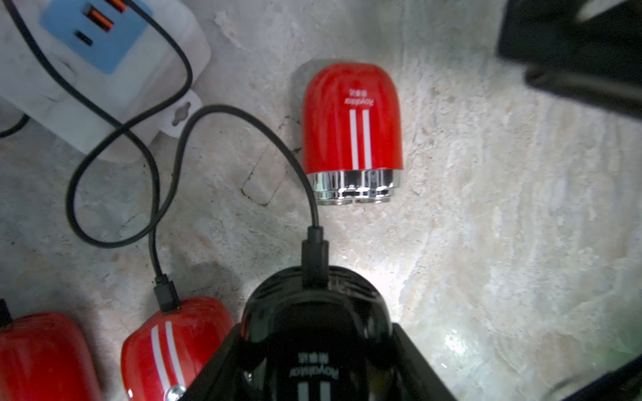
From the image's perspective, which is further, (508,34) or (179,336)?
(179,336)

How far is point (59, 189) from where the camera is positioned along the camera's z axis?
0.12 m

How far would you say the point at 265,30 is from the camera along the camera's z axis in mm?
137

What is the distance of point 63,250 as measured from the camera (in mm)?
127

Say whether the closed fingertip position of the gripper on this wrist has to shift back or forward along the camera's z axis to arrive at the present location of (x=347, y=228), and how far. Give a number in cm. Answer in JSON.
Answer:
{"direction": "forward", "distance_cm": 5.4}

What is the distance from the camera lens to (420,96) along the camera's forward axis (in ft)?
0.50

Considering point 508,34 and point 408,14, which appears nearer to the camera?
point 508,34

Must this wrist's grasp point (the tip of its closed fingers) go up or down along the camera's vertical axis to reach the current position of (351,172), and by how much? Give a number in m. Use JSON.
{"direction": "up", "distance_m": 0.066}

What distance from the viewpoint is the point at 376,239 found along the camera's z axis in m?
0.15

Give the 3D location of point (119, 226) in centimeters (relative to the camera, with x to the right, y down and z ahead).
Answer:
(-11.4, 1.2, 13.0)

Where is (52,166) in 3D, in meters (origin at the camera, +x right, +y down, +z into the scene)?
(-0.147, -0.020, 0.124)

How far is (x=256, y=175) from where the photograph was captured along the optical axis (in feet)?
0.46

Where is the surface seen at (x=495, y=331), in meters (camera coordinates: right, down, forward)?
(0.134, 0.089, 0.168)

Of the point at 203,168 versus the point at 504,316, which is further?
the point at 504,316

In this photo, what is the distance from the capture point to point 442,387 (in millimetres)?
61

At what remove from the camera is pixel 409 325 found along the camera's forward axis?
15.8 centimetres

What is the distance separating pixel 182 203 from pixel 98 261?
0.183ft

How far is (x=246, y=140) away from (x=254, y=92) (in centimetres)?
2.8

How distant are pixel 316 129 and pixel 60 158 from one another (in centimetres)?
14.3

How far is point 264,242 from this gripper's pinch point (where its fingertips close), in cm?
6.4

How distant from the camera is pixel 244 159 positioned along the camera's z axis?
0.14m

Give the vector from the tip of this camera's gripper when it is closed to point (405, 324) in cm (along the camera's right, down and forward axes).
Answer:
(6.2, 2.8, 6.2)

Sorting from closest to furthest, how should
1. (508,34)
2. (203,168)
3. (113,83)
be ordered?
(508,34)
(113,83)
(203,168)

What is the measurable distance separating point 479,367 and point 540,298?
6.9 centimetres

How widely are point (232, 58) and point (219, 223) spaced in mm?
94

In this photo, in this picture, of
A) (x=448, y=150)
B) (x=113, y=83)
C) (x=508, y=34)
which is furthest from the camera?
(x=448, y=150)

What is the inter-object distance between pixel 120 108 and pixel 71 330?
0.366 ft
